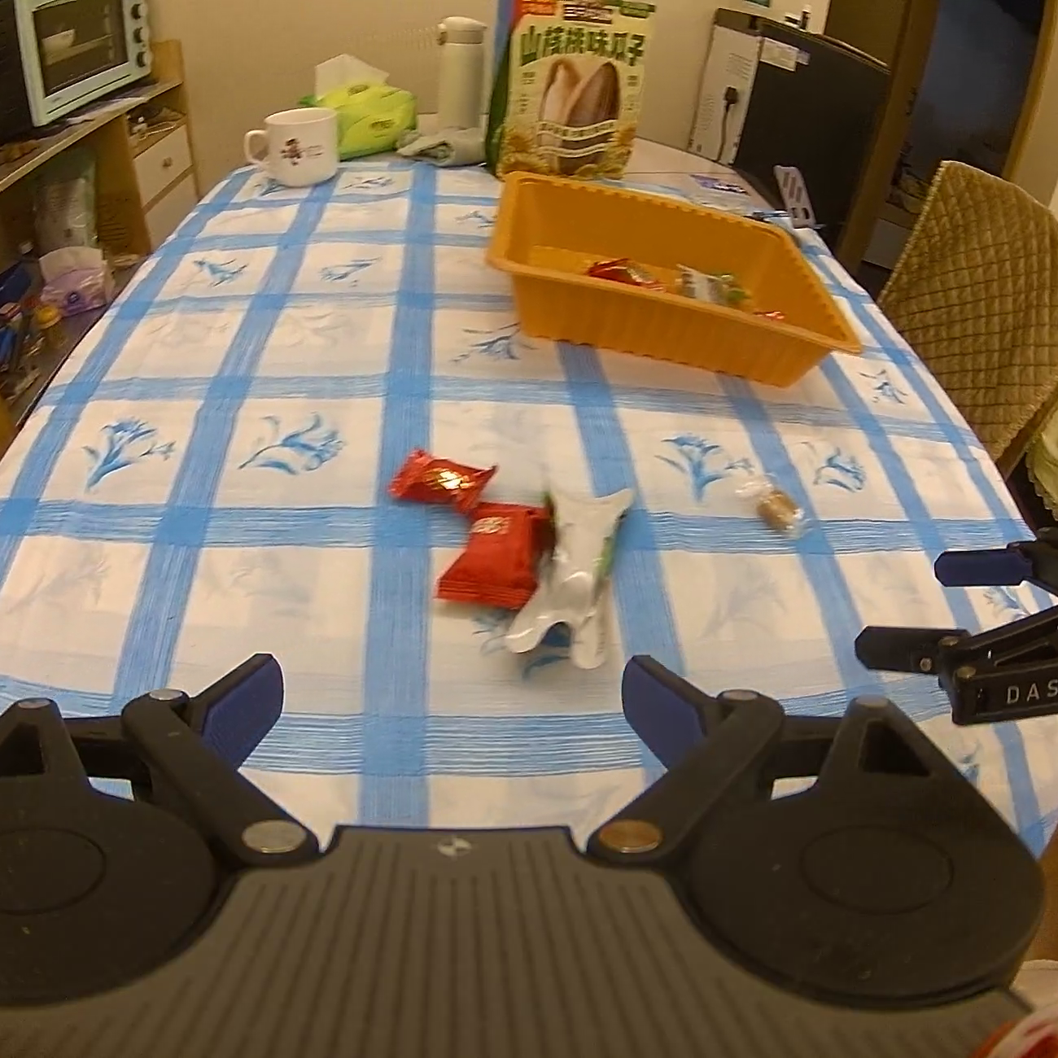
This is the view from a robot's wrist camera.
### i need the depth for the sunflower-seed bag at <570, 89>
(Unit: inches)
Seen from the camera, the sunflower-seed bag at <570, 89> lies at a depth of 22.2 inches.

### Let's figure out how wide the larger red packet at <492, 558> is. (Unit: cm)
Width-wise, the larger red packet at <492, 558> comes in at 3.6 centimeters.

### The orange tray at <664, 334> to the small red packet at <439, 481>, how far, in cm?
The distance separating the orange tray at <664, 334> and the small red packet at <439, 481> is roughly 20.6 centimeters.

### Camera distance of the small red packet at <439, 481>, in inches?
The camera is separated from the small red packet at <439, 481> by 12.1 inches.

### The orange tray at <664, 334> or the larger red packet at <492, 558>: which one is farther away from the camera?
Depth comparison of the orange tray at <664, 334> and the larger red packet at <492, 558>: the farther is the orange tray.

